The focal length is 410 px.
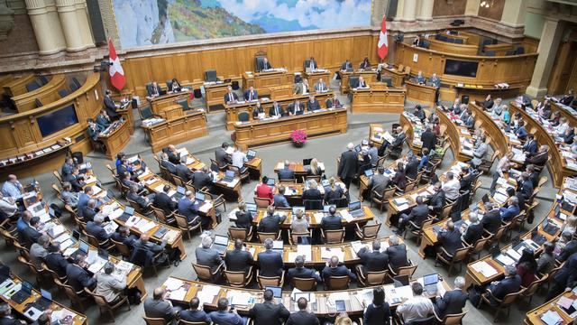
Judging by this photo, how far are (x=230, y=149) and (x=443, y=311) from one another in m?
8.12

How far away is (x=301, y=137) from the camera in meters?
15.1

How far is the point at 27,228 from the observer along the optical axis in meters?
9.00

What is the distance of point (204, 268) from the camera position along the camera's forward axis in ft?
27.0

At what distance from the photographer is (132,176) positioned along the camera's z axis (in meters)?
11.8

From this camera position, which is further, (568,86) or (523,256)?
(568,86)

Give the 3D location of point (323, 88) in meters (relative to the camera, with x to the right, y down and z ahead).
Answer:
(1.53, -3.28, 18.03)

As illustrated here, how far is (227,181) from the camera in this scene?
11.8 m

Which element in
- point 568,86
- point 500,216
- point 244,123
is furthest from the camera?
point 568,86

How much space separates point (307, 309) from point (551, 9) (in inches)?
673

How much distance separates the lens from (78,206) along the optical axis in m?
10.2

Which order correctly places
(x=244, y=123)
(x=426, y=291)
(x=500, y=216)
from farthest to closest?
(x=244, y=123)
(x=500, y=216)
(x=426, y=291)

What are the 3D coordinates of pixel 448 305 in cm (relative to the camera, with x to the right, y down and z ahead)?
(274, 245, 702)

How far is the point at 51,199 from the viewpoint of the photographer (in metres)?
12.2

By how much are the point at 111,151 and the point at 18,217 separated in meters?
4.38

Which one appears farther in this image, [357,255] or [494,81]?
[494,81]

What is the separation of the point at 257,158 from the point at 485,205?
6.77m

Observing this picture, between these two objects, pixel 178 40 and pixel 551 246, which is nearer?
pixel 551 246

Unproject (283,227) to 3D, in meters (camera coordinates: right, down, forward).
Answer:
(-0.12, 1.57, 9.83)

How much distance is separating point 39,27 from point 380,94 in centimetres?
1365

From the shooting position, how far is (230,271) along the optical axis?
829cm

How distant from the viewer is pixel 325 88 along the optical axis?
1812 cm

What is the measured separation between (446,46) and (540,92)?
4712 mm
